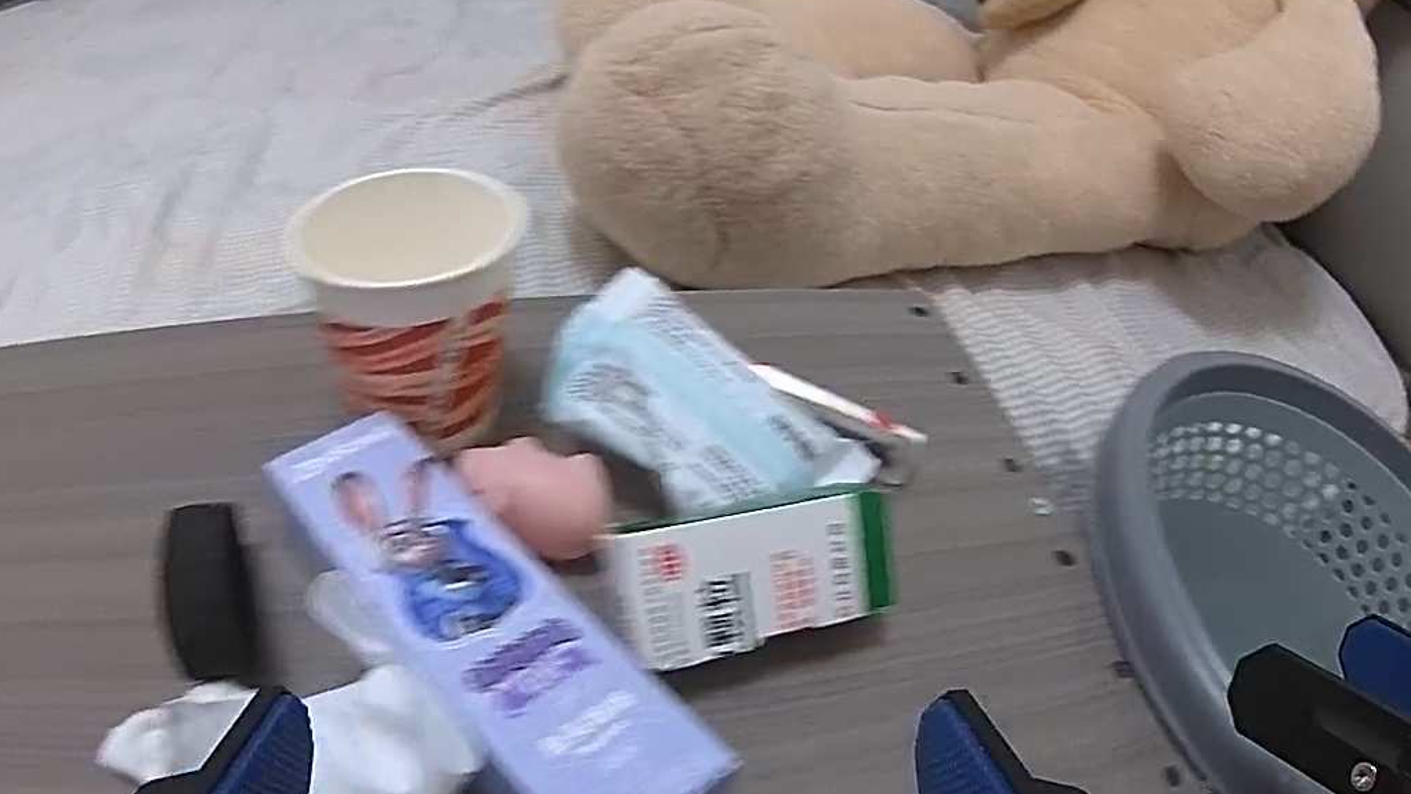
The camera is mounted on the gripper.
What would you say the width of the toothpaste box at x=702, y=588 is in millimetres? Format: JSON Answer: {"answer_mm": 36}
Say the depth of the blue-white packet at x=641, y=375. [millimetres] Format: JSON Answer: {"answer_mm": 262}
